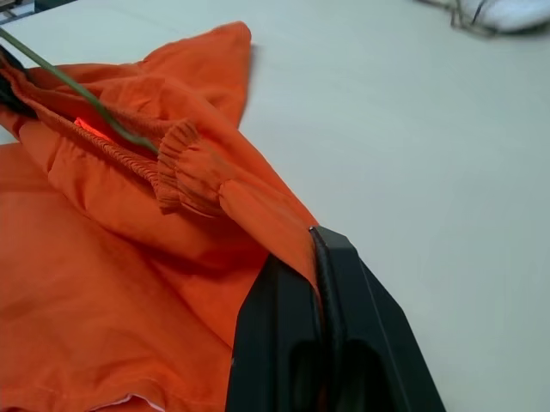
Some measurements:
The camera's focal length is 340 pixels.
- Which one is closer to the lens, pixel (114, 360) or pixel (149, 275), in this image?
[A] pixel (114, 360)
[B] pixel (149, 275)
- [A] pixel (114, 360)
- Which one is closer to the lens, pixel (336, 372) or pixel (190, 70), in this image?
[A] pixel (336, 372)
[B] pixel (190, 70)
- [A] pixel (336, 372)
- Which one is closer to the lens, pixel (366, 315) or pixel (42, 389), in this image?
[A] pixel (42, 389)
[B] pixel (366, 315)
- [B] pixel (366, 315)
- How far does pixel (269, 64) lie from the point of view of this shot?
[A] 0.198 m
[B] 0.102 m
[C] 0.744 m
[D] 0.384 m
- [D] 0.384 m
